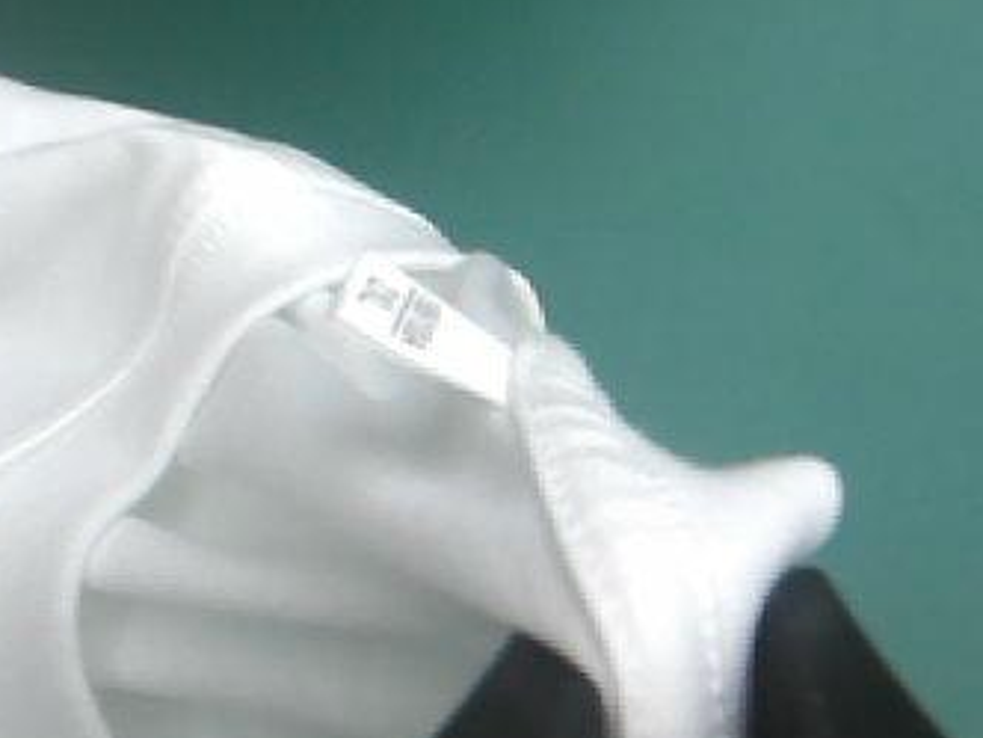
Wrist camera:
Lining up the fingers on the T-shirt at [673, 532] means moving them 1 mm to the left and 18 mm up.
